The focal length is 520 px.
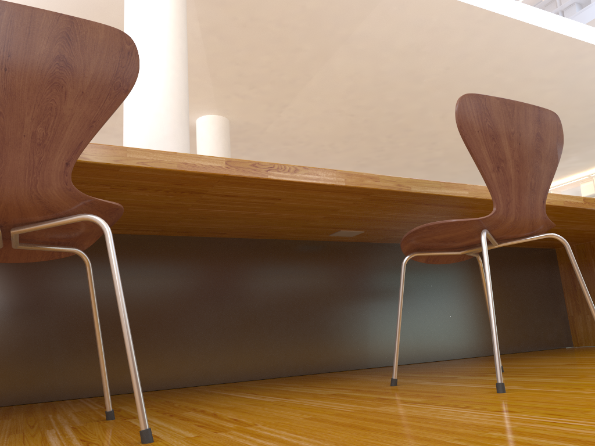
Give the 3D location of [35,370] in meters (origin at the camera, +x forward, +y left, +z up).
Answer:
(1.65, 0.84, -0.47)

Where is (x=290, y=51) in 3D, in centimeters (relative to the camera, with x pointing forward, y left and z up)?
(534, 7, 178)

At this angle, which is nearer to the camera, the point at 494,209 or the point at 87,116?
the point at 87,116

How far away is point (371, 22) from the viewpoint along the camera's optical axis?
5012 mm

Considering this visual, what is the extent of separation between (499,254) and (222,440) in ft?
7.73

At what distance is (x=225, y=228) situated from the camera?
190 cm

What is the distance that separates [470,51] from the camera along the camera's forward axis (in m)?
5.52

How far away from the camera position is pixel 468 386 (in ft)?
4.04

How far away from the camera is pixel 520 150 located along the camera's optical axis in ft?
4.22

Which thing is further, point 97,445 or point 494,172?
point 494,172

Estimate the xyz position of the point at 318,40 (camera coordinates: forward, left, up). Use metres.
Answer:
(5.22, -0.21, 1.84)

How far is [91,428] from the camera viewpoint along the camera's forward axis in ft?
3.15

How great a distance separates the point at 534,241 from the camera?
106 inches

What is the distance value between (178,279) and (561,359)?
1.48 m

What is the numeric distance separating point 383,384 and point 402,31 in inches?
178

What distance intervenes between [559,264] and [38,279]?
2679 mm

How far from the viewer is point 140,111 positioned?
10.7 feet

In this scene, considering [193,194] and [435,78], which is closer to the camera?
[193,194]

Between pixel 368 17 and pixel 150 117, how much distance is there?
2.66 metres

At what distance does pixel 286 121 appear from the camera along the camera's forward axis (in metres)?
6.87

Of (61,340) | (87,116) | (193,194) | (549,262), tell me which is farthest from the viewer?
(549,262)

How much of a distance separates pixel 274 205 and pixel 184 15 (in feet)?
8.31

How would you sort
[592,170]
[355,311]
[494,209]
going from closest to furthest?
1. [494,209]
2. [355,311]
3. [592,170]
